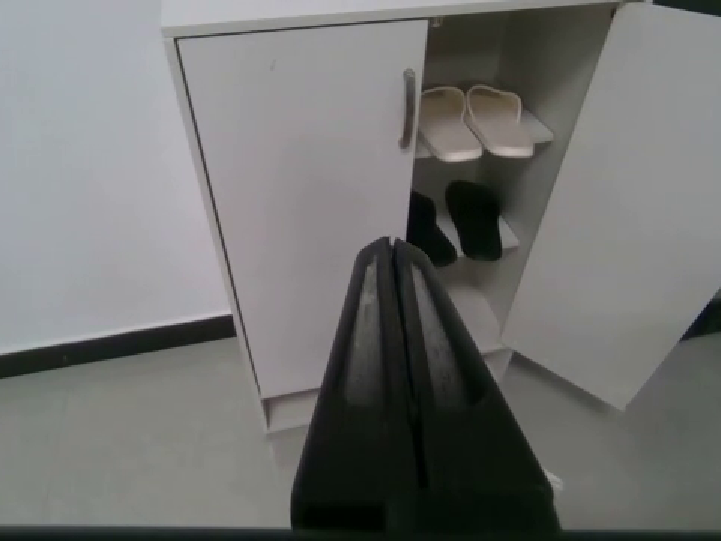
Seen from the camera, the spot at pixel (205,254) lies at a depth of 996 millimeters.
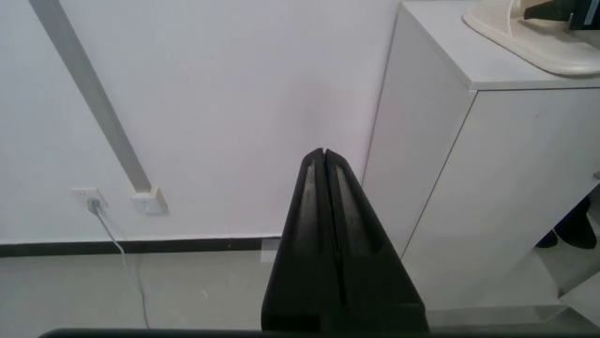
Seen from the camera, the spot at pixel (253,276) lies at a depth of 1003 millimeters.
